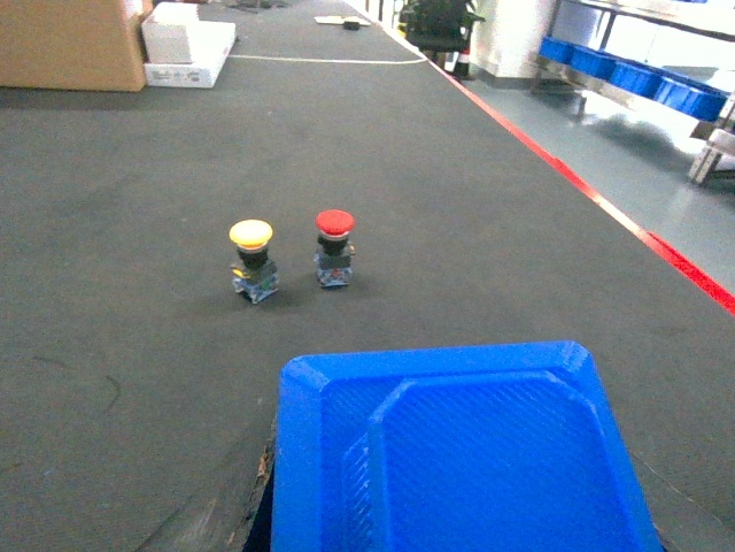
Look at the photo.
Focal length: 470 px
From the camera's viewpoint, the closer of the dark ribbed conveyor belt and the yellow-capped push button @ (253, 259) is the yellow-capped push button.
From the image, the width of the red-capped push button @ (334, 245) is estimated at 1.5 inches.
End to end, the red-capped push button @ (334, 245) spans about 3.3 inches.
From the viewpoint of this photo, the red-capped push button @ (334, 245) is 18.5 inches away.
